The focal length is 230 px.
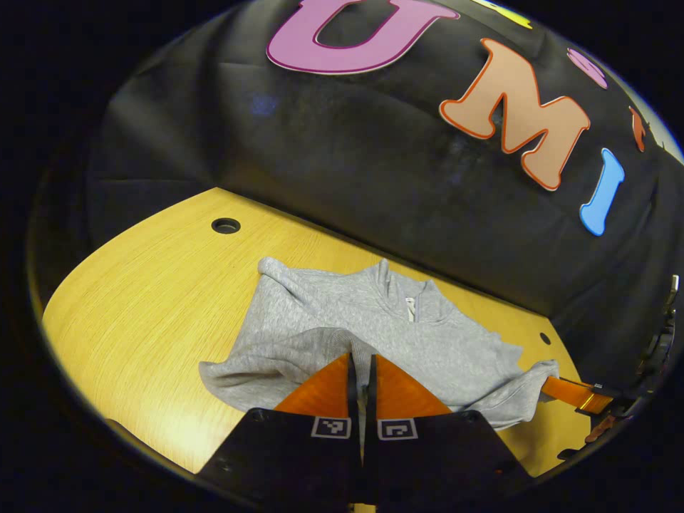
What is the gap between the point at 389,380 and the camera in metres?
0.100

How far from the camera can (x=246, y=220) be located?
0.401 meters

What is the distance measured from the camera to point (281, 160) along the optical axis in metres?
0.382

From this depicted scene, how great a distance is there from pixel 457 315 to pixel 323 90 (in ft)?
1.621

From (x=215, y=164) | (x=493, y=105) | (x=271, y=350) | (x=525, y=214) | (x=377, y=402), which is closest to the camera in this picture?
(x=377, y=402)

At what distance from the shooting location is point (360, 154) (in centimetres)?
35.4

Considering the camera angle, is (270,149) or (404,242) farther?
(404,242)

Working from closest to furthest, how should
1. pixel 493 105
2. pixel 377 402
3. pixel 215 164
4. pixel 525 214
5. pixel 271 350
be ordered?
pixel 377 402 < pixel 271 350 < pixel 493 105 < pixel 525 214 < pixel 215 164

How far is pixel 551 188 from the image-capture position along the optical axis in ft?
0.987

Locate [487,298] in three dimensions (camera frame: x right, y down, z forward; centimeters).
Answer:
(34.8, 11.6, 46.0)

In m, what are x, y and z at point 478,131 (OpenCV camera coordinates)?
(0.225, -0.248, 0.283)

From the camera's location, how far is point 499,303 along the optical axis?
0.461 metres

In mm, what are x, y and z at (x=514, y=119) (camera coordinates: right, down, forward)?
(294, -285, 243)

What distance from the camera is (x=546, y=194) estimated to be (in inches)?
12.25

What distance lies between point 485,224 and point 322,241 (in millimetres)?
326

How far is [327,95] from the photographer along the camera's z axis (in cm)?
29.4

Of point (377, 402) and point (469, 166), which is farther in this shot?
point (469, 166)

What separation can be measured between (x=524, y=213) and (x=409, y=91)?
1.140 feet

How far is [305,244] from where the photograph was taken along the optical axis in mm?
403

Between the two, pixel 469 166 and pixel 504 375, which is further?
pixel 469 166

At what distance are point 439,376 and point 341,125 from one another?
453 mm

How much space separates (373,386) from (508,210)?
0.444 meters

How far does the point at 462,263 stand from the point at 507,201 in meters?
0.179
